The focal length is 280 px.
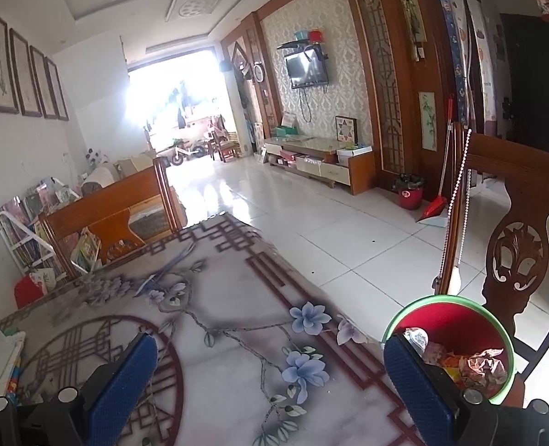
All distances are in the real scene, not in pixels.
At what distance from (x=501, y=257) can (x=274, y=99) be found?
390.7cm

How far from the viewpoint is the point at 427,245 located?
168.5 centimetres

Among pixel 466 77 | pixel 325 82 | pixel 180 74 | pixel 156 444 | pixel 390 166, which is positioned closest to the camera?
pixel 156 444

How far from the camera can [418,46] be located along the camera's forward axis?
1652 mm

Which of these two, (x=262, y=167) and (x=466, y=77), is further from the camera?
(x=262, y=167)

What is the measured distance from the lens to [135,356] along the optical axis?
0.08 meters

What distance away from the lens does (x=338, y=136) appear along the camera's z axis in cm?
302.5

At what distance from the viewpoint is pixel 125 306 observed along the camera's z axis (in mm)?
491

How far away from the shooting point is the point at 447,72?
1622 mm

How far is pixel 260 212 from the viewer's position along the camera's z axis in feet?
8.70

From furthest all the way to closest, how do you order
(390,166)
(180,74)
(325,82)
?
(180,74)
(325,82)
(390,166)

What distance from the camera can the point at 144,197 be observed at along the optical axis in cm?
73.5

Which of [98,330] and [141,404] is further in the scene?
[98,330]

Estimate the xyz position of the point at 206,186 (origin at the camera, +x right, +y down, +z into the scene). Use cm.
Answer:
(-93.3, -52.3, 382.2)

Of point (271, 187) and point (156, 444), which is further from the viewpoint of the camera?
point (271, 187)

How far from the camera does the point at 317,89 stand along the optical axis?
304.5cm

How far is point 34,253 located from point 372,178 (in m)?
2.70

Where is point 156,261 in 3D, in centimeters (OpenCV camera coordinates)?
(-28.3, 8.6, 62.9)

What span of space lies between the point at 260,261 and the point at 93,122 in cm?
355.6

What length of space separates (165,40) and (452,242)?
4.83 meters

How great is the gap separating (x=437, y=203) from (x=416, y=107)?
814mm

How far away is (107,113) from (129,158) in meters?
0.80

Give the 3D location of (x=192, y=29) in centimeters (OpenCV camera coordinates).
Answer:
(-124.8, -311.3, 357.1)
